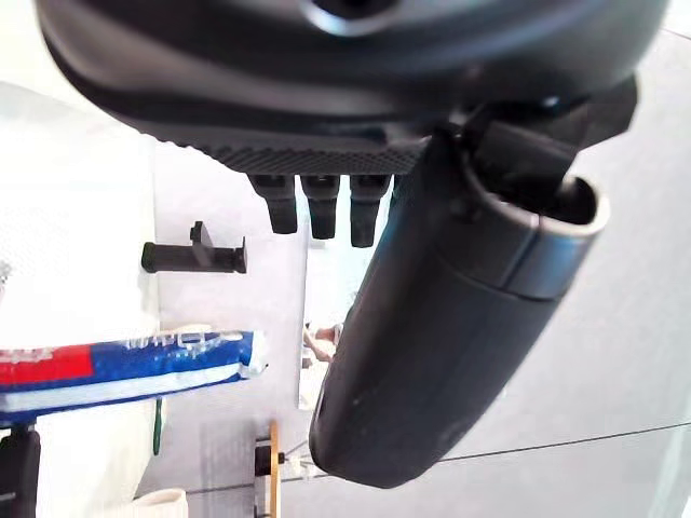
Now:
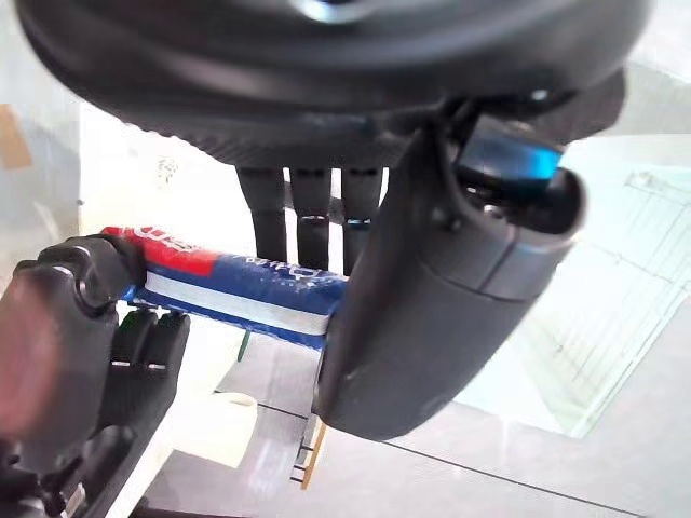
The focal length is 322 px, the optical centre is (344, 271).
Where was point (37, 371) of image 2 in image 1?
hidden
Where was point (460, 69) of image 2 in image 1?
on the gripper
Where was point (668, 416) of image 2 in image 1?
out of view
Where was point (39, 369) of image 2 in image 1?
hidden
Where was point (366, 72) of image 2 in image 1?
on the gripper
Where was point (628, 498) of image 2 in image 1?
out of view
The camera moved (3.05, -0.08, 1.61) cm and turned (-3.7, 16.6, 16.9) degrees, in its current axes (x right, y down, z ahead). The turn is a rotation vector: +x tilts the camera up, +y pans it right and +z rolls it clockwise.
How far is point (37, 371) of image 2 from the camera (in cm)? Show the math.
Match in image 1: hidden, so can't triangulate
Depth by eye ≈ 69.8 cm
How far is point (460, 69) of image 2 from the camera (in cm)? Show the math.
Match in image 1: it moves with the camera, so can't triangulate
Depth by eye ≈ 4.4 cm
